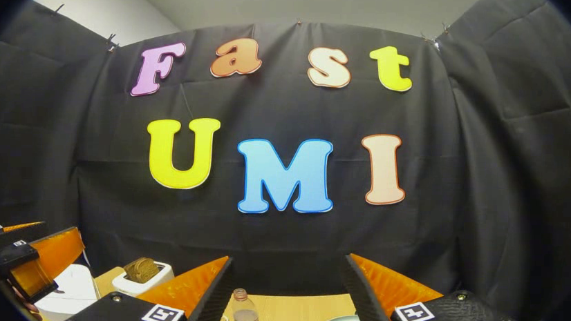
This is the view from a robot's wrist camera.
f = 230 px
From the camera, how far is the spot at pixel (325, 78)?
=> 92.4 cm
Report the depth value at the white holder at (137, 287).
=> 40.7 cm
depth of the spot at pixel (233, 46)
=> 93.2 cm
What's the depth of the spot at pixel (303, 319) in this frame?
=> 52.1 cm
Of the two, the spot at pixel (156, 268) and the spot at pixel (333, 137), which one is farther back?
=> The spot at pixel (333, 137)
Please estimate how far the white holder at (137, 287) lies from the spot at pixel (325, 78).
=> 111.4 cm
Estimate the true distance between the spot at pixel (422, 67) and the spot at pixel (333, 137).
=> 71.3 cm
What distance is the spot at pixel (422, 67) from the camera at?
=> 92.9 cm
